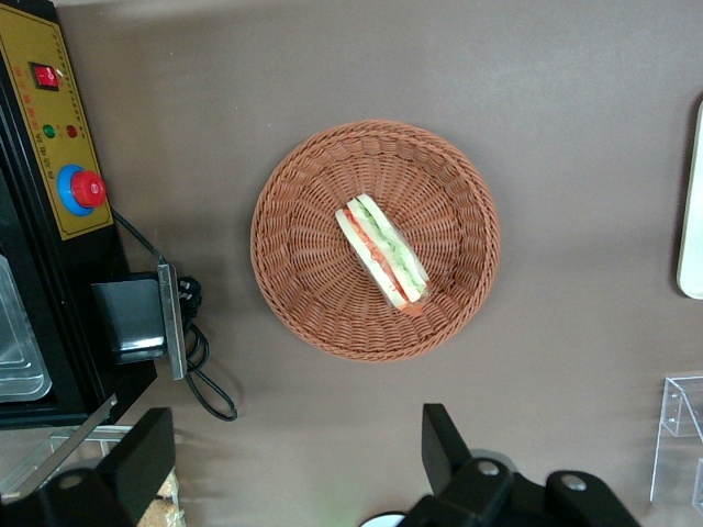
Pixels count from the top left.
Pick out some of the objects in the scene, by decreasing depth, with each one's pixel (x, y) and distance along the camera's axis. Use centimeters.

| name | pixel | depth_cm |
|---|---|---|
| clear acrylic box | [97, 445] | 66.5 |
| clear acrylic box | [678, 467] | 63.4 |
| brown wicker basket | [305, 269] | 55.7 |
| clear plastic container | [24, 376] | 48.6 |
| wrapped sandwich | [390, 261] | 45.2 |
| black machine | [59, 235] | 45.0 |

